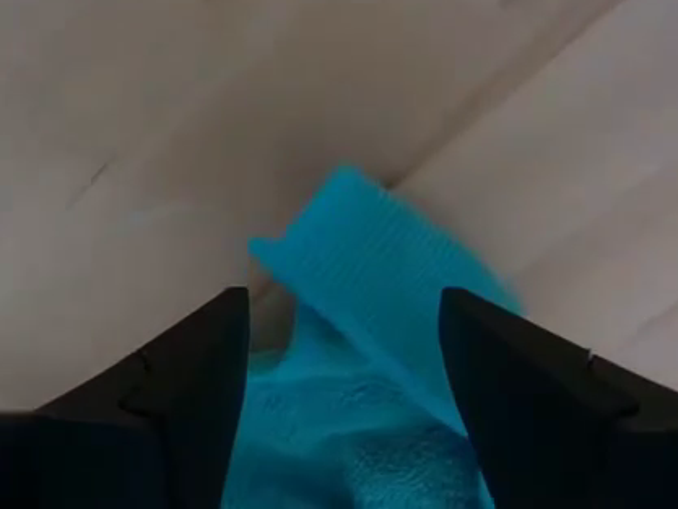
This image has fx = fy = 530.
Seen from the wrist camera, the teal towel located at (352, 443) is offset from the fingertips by four millimetres to the right.
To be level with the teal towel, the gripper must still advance twenty-three millimetres.
